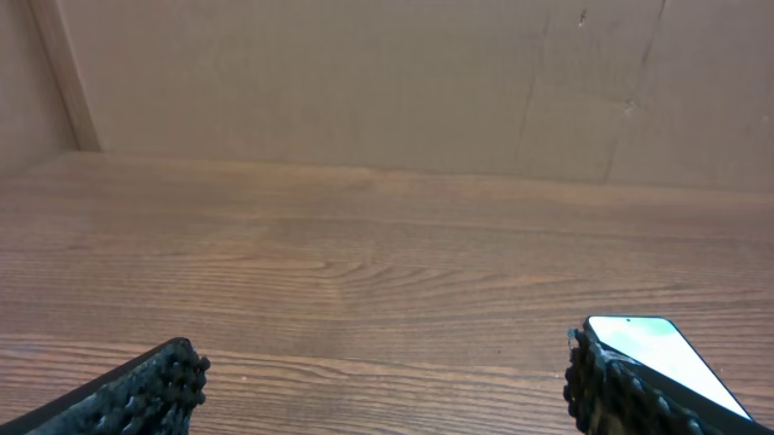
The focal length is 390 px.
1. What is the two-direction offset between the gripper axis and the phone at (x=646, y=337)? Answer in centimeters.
right by 21.4 cm and down by 15.9 cm
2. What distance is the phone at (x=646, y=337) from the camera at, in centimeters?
approx. 32.3 cm
